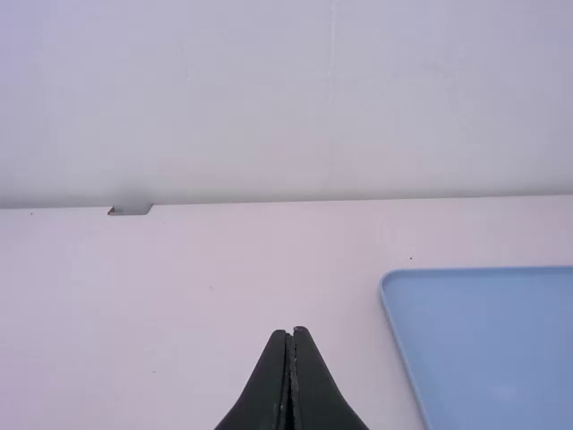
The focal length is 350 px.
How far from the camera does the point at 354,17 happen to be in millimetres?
474

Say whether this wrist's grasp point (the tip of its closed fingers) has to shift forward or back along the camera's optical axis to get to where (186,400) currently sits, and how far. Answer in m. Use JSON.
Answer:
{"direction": "forward", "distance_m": 0.193}

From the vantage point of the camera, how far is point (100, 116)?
1.746 ft

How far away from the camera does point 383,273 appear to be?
1.388ft

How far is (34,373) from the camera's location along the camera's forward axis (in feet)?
1.02

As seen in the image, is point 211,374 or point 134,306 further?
point 134,306

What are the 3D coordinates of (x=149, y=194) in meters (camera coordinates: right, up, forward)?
(-0.237, 0.042, 0.600)

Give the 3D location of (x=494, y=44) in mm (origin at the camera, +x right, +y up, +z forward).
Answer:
(295, 249, 495)

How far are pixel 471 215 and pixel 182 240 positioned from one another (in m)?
0.43

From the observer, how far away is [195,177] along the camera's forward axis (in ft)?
1.93

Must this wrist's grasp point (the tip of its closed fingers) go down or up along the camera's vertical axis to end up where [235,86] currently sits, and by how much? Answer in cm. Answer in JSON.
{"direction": "up", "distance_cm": 23.0}

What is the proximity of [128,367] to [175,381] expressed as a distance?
0.157ft

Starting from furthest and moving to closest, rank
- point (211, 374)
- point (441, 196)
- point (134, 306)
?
point (441, 196), point (134, 306), point (211, 374)

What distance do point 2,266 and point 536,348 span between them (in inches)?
23.84

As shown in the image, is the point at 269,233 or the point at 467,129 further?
the point at 467,129

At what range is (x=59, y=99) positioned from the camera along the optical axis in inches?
20.44

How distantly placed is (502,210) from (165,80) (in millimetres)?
553

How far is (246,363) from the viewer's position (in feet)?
1.04

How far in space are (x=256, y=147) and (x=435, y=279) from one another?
0.33m

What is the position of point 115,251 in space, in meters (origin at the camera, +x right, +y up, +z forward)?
(-0.229, -0.043, 0.467)

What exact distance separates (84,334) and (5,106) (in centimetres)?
40.0

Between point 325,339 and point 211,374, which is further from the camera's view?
point 325,339

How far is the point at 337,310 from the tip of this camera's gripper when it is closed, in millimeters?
290

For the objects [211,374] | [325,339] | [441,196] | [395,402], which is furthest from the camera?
[441,196]

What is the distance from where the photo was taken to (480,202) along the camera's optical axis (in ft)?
1.88

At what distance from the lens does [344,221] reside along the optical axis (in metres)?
0.53

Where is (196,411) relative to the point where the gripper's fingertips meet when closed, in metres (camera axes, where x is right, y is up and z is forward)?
(-0.074, -0.119, 0.184)
